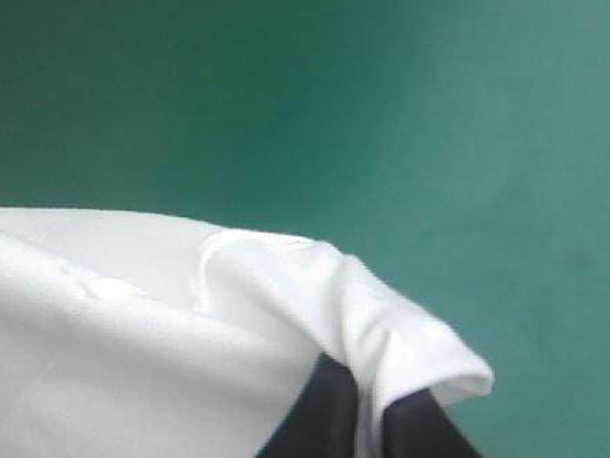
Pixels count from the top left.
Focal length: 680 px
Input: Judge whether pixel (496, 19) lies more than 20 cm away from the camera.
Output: Yes
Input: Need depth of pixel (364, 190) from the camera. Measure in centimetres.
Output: Close to 38.7 cm.
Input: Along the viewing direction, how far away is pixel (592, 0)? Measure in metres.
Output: The camera is 0.456 m from pixel (592, 0).
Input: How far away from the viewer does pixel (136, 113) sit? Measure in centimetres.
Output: The camera is 42.2 cm from pixel (136, 113).
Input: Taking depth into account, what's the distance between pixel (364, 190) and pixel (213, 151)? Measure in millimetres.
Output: roughly 93 mm
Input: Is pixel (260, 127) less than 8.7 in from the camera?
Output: No
